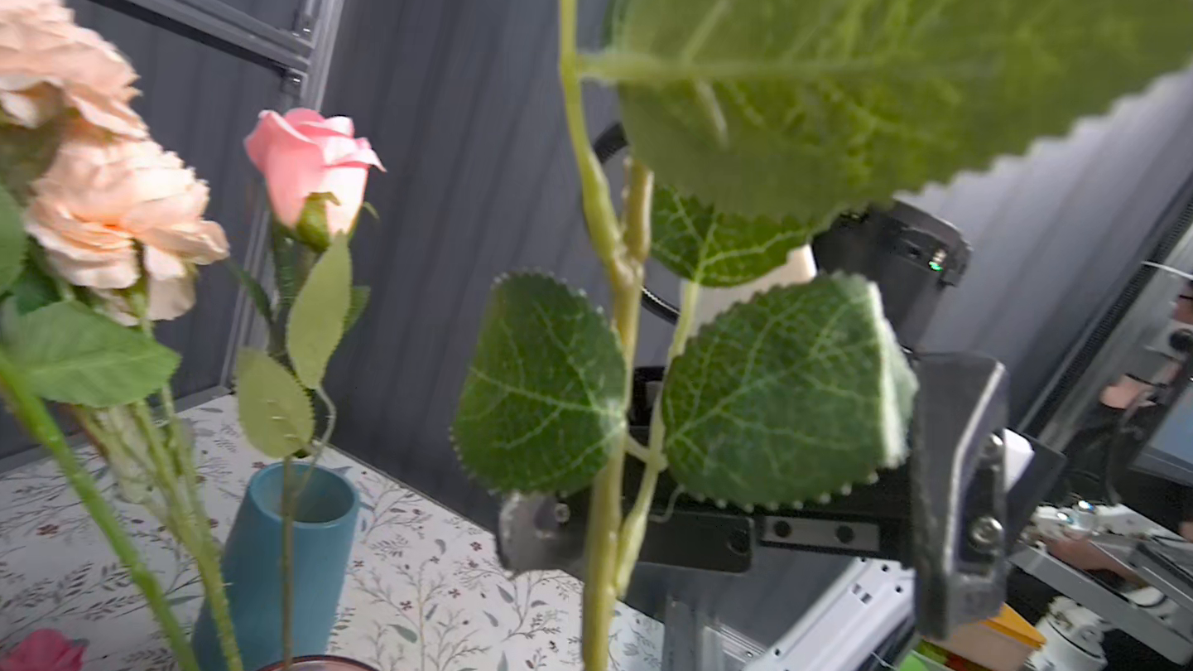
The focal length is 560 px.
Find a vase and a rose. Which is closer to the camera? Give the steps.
Vase: pixel (325, 505), depth ≈ 41.1 cm
Rose: pixel (309, 153), depth ≈ 25.2 cm
Depths: 25.2 < 41.1
Closer to the camera: rose
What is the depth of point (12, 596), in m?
0.458
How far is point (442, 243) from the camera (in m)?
0.764
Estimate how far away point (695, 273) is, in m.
0.104
